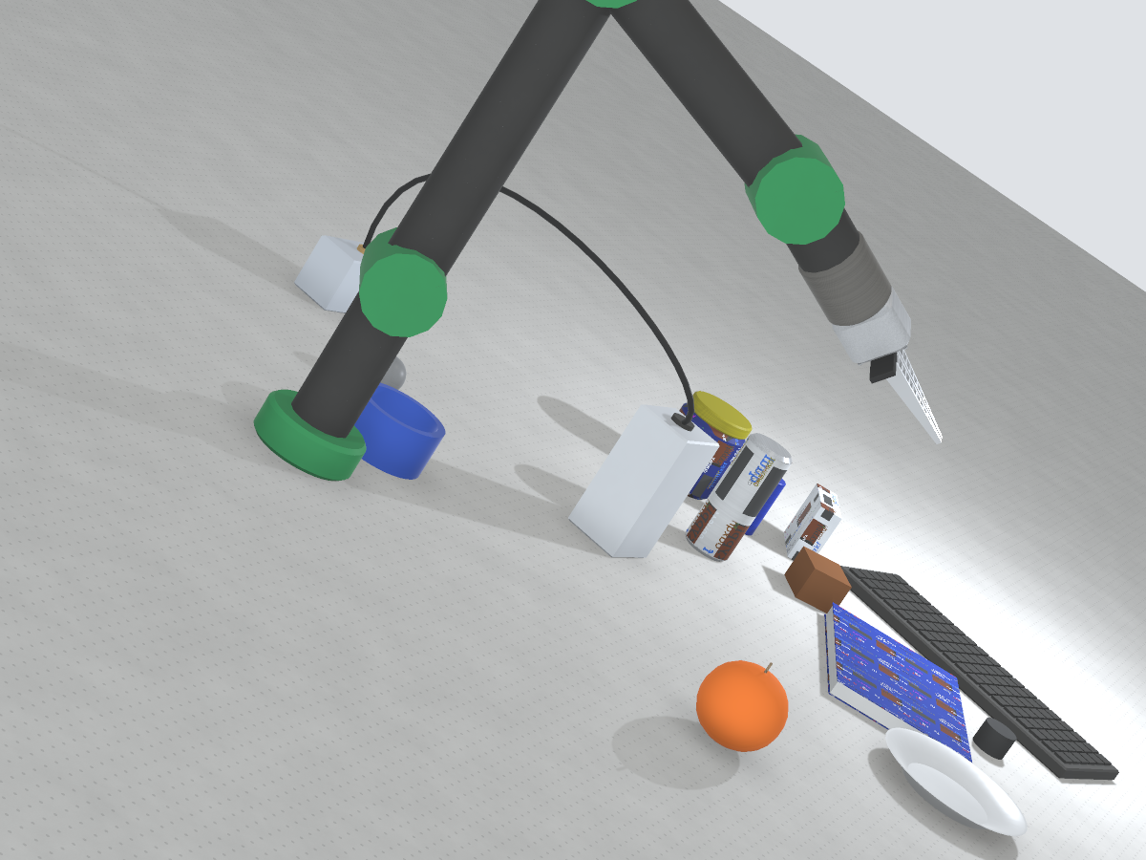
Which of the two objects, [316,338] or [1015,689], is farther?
[1015,689]

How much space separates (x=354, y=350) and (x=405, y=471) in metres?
0.181

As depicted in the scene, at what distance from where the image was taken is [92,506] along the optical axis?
6.541 feet

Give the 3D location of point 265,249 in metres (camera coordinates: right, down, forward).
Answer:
(-0.330, -0.194, 2.828)

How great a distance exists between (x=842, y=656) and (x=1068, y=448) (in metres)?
1.845

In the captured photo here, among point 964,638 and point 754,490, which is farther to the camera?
point 964,638

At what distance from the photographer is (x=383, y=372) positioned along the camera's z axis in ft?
7.588

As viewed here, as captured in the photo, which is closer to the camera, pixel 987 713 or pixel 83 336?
pixel 83 336

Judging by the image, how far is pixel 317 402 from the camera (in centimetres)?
230.8

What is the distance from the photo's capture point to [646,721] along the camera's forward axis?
7.363 ft

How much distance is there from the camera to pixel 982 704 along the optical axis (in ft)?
9.259

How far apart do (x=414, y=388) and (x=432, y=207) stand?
1.529ft

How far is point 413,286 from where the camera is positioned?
2261 millimetres

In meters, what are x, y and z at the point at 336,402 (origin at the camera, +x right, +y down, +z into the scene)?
(-0.207, -0.024, 2.306)

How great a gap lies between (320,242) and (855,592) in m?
0.714

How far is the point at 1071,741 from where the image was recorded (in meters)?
2.839

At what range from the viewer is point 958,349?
4637 mm
